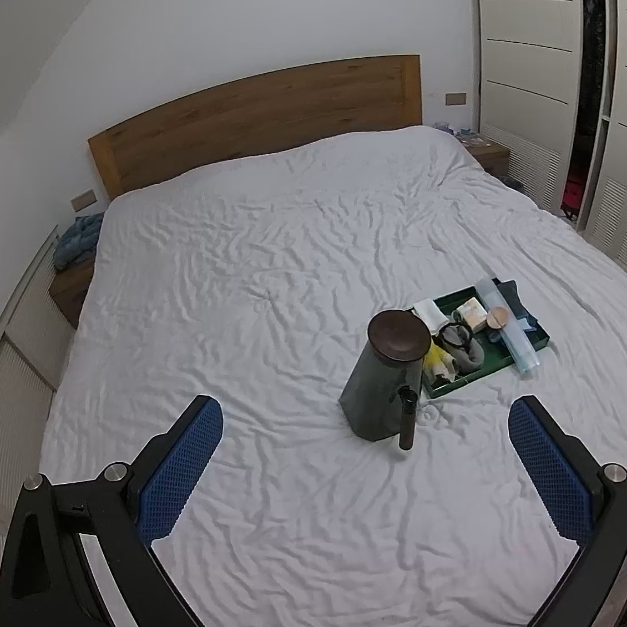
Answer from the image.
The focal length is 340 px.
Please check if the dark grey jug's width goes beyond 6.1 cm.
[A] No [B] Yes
B
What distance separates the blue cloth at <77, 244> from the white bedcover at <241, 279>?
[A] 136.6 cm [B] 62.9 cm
A
